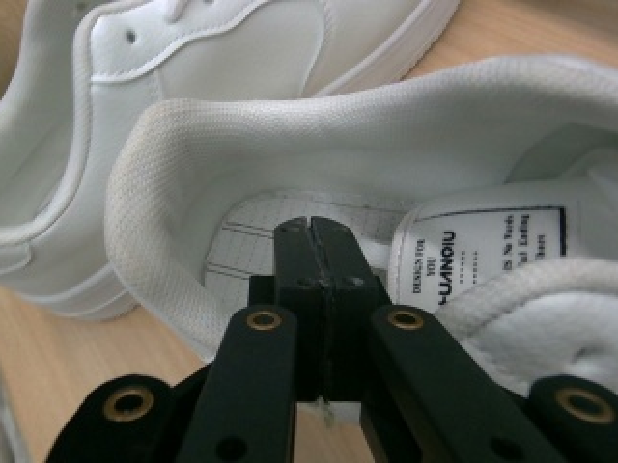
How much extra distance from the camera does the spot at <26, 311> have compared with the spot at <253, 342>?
154 mm.
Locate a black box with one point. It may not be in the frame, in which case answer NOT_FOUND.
NOT_FOUND
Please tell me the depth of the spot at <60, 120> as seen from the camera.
185 mm.
